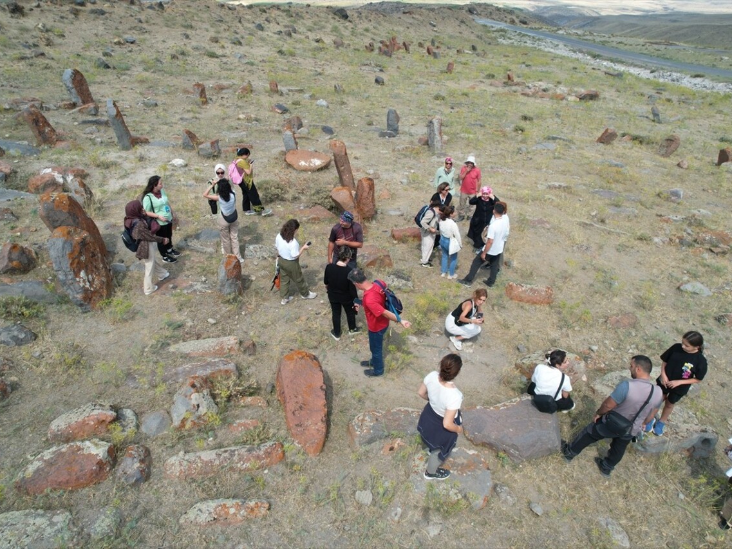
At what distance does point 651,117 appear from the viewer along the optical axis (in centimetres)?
2268

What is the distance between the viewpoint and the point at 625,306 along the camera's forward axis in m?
8.40

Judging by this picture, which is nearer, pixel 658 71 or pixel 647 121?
pixel 647 121

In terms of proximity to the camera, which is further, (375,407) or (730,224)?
(730,224)

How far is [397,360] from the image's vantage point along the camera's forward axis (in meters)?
6.47

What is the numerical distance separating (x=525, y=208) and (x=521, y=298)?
4.67m

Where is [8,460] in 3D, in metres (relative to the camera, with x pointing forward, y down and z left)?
(4.70, 2.09, 4.01)

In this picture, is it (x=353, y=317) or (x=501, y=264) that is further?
(x=501, y=264)

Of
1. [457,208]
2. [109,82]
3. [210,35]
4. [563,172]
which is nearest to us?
[457,208]

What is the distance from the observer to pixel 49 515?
4.11m

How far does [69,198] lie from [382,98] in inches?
716

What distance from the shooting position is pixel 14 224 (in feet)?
30.4

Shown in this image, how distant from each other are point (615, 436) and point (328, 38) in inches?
1541

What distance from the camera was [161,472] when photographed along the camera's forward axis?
471 centimetres

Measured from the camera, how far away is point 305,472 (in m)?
4.85

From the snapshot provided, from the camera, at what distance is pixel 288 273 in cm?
715

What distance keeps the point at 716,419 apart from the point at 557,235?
5.45 meters

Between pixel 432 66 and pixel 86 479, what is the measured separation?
3440 centimetres

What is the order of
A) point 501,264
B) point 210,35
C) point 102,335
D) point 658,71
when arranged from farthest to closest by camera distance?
point 658,71 → point 210,35 → point 501,264 → point 102,335

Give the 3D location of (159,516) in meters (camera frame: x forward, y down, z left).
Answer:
(4.31, 2.48, 2.12)

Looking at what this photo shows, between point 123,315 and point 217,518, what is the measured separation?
4105 mm

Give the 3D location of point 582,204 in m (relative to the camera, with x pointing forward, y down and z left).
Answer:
(12.43, -2.05, -6.33)

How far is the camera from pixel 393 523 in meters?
4.44
